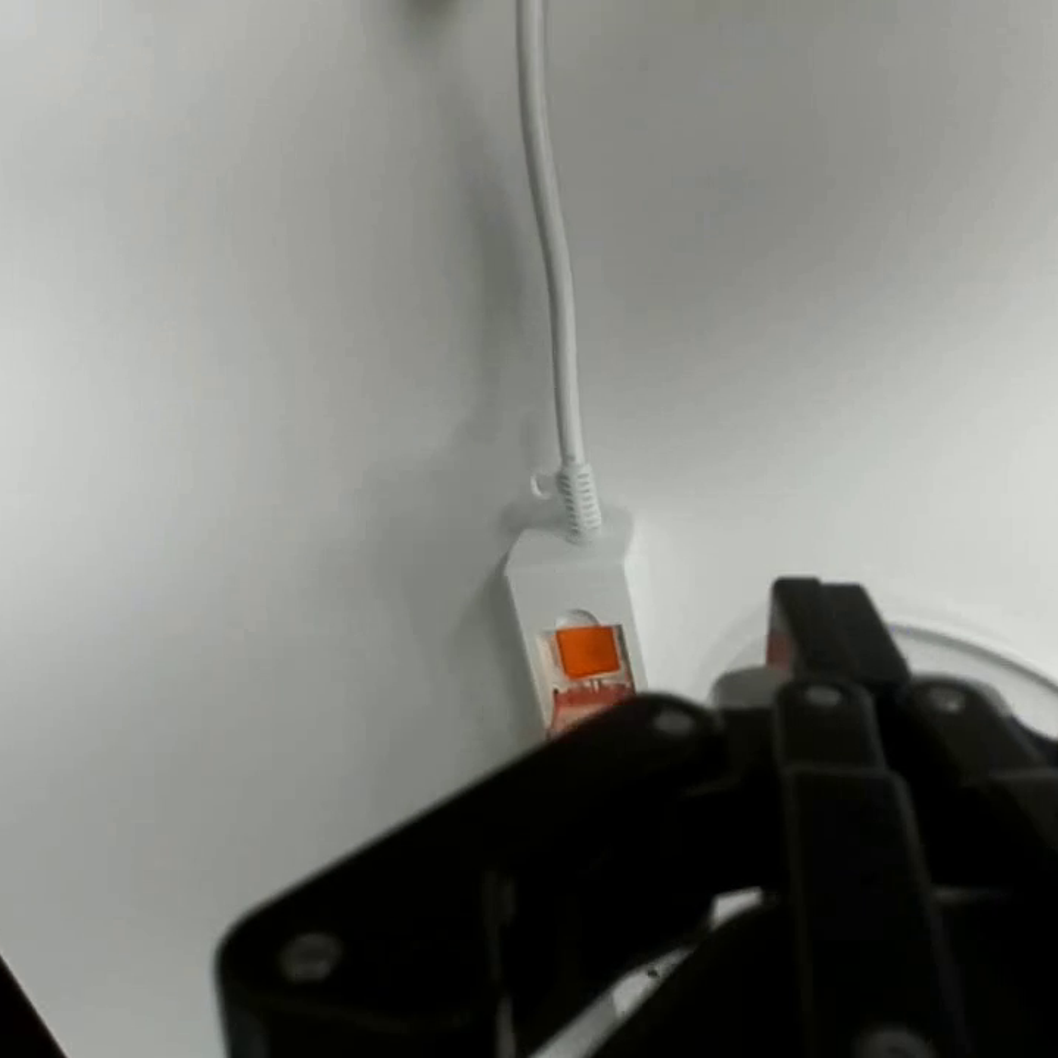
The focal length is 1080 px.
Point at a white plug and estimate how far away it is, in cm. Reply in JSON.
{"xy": [569, 578], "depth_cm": 41.2}
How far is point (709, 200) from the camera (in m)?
0.381
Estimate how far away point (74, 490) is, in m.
0.452
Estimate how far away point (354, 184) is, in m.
0.388
